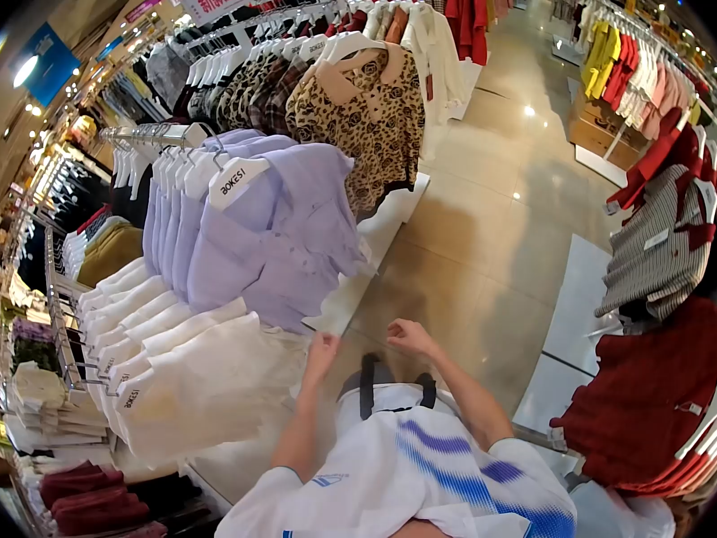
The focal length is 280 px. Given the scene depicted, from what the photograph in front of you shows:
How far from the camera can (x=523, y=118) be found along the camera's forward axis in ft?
7.003

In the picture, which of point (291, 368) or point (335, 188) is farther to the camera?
point (291, 368)

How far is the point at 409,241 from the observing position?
1.711 meters

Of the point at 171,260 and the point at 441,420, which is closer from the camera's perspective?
the point at 441,420

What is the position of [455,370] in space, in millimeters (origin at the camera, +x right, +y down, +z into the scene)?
(188, 198, 488)

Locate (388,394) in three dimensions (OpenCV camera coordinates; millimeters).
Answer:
(68, 280, 571)

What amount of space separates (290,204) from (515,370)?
1.444 meters

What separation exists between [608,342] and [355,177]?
1.072 m

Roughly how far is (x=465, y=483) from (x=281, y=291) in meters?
0.562

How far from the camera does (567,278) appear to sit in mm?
1403

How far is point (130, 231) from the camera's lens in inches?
21.89

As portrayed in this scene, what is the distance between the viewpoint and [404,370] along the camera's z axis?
1448 millimetres

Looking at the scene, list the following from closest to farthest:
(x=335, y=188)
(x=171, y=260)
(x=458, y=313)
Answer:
(x=171, y=260)
(x=335, y=188)
(x=458, y=313)

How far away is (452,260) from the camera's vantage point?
64.45 inches

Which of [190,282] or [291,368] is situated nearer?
[190,282]

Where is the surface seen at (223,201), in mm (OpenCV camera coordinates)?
(-215, -109, 394)

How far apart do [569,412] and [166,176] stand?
1351mm

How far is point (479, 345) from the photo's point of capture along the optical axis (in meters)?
1.383

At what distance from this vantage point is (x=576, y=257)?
1384 millimetres

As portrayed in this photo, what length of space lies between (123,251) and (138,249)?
0.193 feet

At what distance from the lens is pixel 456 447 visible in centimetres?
30.1

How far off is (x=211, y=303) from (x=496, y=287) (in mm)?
1528

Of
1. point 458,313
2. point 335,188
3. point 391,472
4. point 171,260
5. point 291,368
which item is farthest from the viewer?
point 458,313
